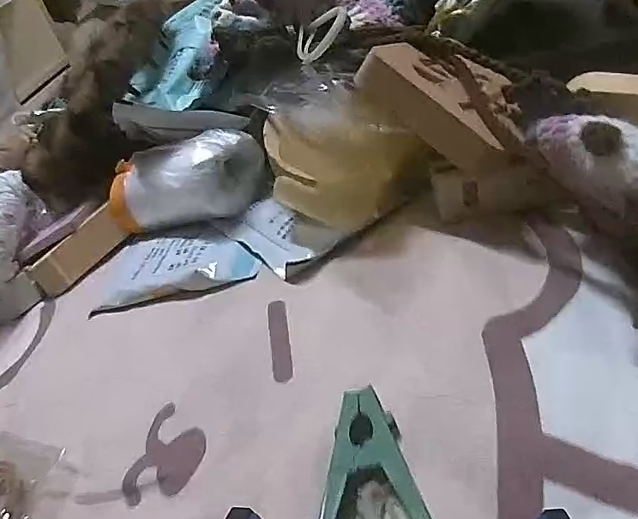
[INFO] farthest of the spot at (158, 353) and the spot at (601, 377): spot at (158, 353)
[INFO] camera depth of the spot at (499, 340) (inches): 6.0
[INFO] which nearer the spot at (427, 68) vs the spot at (141, 126): spot at (427, 68)
[INFO] the spot at (352, 174) observed depth (inches): 7.7
